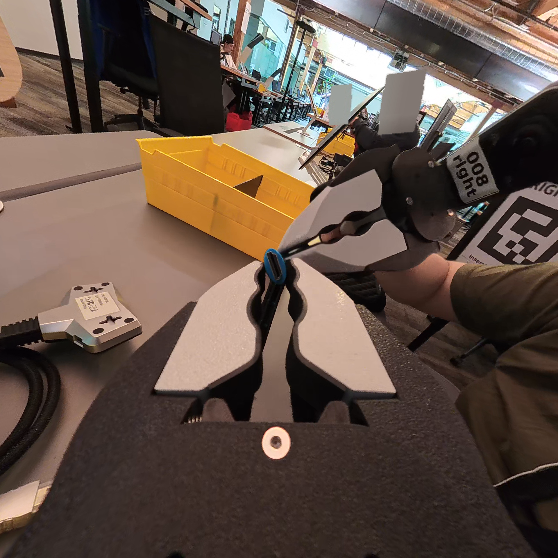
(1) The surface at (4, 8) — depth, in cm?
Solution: Its depth is about 306.5 cm.
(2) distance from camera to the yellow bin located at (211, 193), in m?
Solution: Roughly 0.363 m.
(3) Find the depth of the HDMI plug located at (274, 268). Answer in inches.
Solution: Depth: 4.5 in.
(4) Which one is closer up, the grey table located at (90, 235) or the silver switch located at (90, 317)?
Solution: That would be the silver switch.
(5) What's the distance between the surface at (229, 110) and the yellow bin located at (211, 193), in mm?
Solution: About 5809 mm.
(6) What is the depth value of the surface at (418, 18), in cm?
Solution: It's roughly 427.1 cm from the lens.
